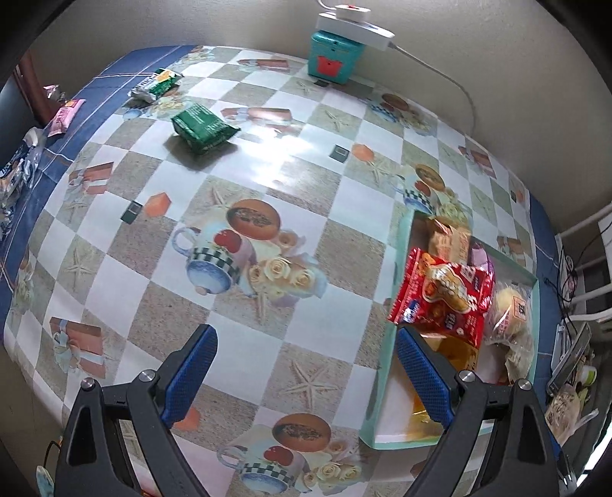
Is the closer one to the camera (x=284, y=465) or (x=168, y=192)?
(x=284, y=465)

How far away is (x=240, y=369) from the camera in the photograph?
175mm

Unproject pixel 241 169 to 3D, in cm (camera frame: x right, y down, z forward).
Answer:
(-6.6, -9.9, 22.9)

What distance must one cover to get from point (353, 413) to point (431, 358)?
139mm

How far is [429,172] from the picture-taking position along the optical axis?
281 millimetres

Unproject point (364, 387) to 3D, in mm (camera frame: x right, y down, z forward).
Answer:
(54, 113, 187)

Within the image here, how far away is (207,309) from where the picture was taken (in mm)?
184

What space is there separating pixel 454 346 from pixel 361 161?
226 mm

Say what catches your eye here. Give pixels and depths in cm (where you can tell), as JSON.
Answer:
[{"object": "tray", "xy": [382, 382], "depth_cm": 16.6}, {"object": "pink pack", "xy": [64, 114]}, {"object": "teal box", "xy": [334, 57]}, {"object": "green-silver pack", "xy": [154, 84]}, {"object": "green pack", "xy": [202, 127], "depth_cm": 20.9}]

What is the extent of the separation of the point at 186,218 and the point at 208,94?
0.703ft

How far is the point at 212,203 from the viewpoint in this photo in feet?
0.697

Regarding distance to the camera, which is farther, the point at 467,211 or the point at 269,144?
the point at 467,211

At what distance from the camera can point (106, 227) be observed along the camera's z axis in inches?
7.19

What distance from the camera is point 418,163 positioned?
282 millimetres

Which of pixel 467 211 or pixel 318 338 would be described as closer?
pixel 318 338

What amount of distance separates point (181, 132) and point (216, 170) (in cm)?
7.1

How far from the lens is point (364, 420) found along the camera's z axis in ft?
0.582

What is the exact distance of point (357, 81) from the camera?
1.074ft
